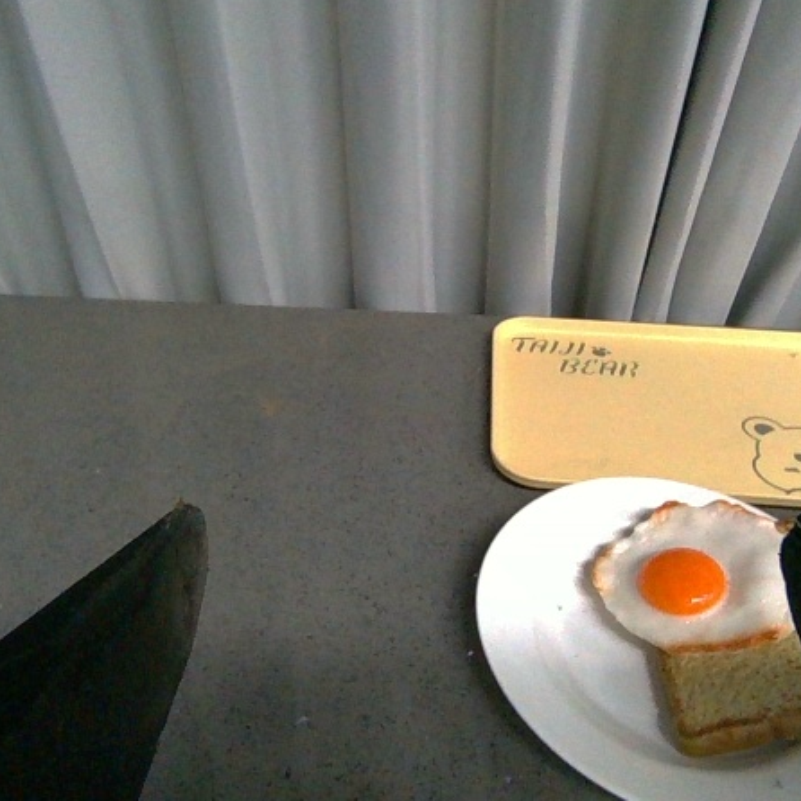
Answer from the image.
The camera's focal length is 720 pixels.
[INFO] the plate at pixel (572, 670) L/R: right
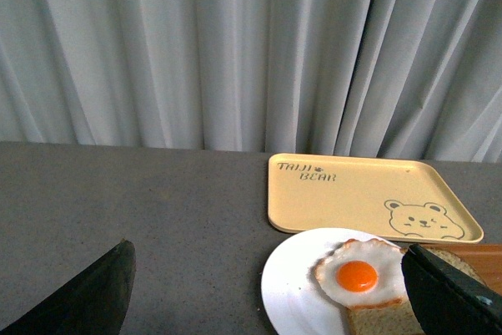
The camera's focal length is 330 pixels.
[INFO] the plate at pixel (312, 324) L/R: right
